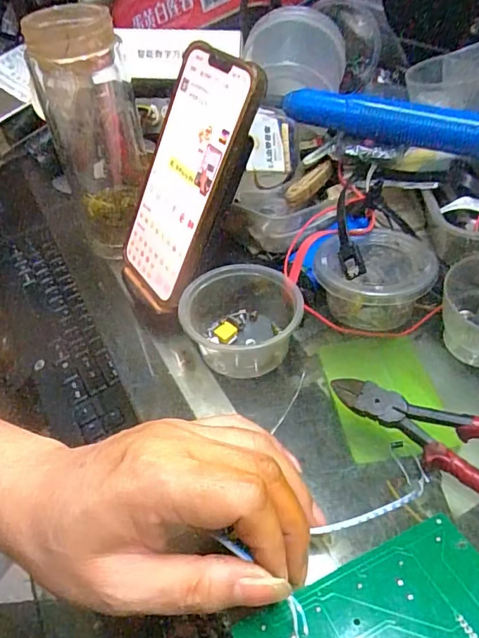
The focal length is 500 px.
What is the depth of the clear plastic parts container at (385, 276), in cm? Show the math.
Edges: (313, 272), (438, 272)
True size across the line of sight ≈ 8.8 cm
Size in the image = 438 − 313 = 125 px
Distance from the camera = focal length × true size ÷ size in the image = 500 × 8.8 ÷ 125 = 35.2 cm
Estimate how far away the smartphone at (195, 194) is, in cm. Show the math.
Edges: (231, 57), (154, 310)
True size across the line of sight ≈ 17.8 cm
Size in the image = √((231 − 154)² + (310 − 57)²) = 264 px
Distance from the camera = focal length × true size ÷ size in the image = 500 × 17.8 ÷ 264 = 33.7 cm
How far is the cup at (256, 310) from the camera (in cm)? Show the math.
Edges: (177, 315), (303, 315)
True size across the line of sight ≈ 8.5 cm
Size in the image = 303 − 177 = 126 px
Distance from the camera = focal length × true size ÷ size in the image = 500 × 8.5 ÷ 126 = 33.7 cm
